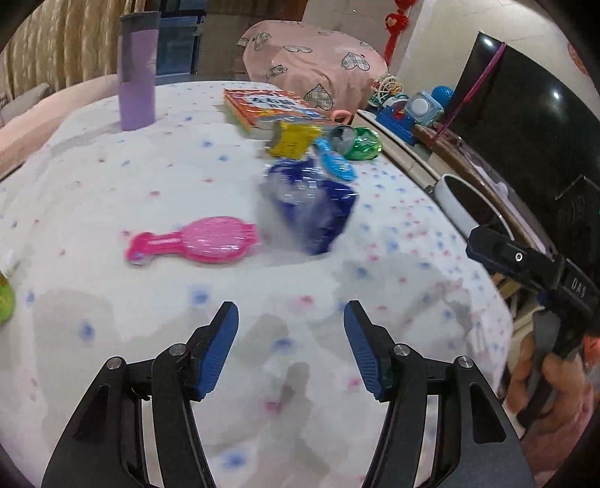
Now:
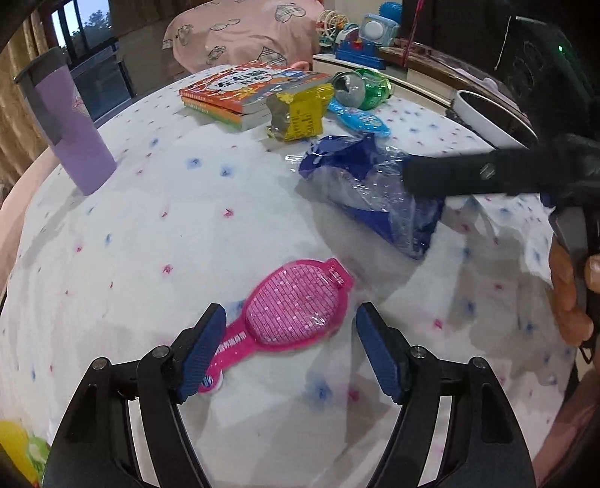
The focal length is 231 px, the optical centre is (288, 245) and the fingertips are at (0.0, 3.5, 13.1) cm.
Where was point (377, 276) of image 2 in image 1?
[279, 250]
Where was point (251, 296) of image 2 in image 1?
[191, 223]
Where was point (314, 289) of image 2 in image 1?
[230, 233]
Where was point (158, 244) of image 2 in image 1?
[156, 180]
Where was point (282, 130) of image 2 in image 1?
[272, 146]
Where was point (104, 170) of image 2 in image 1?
[145, 119]
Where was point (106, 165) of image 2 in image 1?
[147, 117]
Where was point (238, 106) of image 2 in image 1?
[255, 119]
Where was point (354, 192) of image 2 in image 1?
[283, 192]
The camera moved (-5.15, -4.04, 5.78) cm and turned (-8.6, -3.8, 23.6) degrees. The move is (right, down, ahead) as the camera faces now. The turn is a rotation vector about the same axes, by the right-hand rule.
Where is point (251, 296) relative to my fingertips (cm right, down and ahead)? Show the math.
In image 1: (191, 223)
Lens distortion: small
Without the rotation = (191, 223) rotated by (8.6, 3.8, -23.6) degrees = (199, 227)
Disparity in y = 227 - 296 = -69 px
Pixels from centre = 227 - 245 = -18 px
Depth = (focal length · move down - pixels from centre · move ahead) / disparity = (231 · (-4.04) - (-18) · 5.78) / (-69) = (-933.24 - (-104.04)) / (-69) = -829.2 / (-69) = 12.0 cm
Right of the camera = (x - centre x) · depth / focal length = (251 - 288) · 12.0 / 231 = -1.9 cm
Down from the camera = (y - centre y) · depth / focal length = (296 - 245) · 12.0 / 231 = 2.6 cm
From the fingertips = (right, down, depth) - fingertips = (-1.9, 2.6, 12.0) - (0.0, 3.5, 13.1) = (-1.9, -0.9, -1.1) cm
Is that point where the fingertips would close? yes
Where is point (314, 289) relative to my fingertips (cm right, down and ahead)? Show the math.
In image 1: (230, 233)
Lens distortion: small
Without the rotation = (230, 233) rotated by (8.6, 3.8, -23.6) degrees = (238, 220)
Disparity in x = 238 - 314 = -76 px
Pixels from centre = 238 - 288 = -50 px
Depth = (focal length · move right - pixels from centre · move ahead) / disparity = (231 · (-5.15) - (-50) · 5.78) / (-76) = (-1189.65 - (-289)) / (-76) = -900.65 / (-76) = 11.9 cm
Right of the camera = (x - centre x) · depth / focal length = (314 - 288) · 11.9 / 231 = 1.3 cm
Down from the camera = (y - centre y) · depth / focal length = (289 - 245) · 11.9 / 231 = 2.3 cm
From the fingertips = (right, down, depth) - fingertips = (1.3, 2.3, 11.9) - (0.0, 3.5, 13.1) = (1.3, -1.2, -1.2) cm
Is that point where the fingertips would close? maybe
